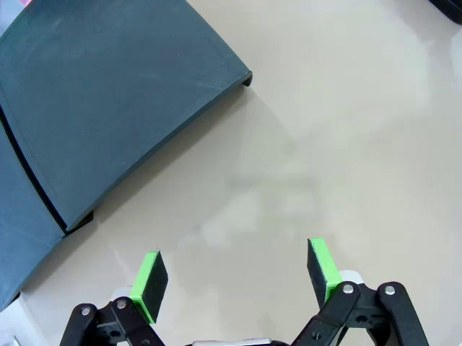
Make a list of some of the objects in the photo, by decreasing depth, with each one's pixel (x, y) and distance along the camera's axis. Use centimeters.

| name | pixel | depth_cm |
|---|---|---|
| black object | [89, 89] | 19.5 |
| black object | [147, 292] | 10.6 |

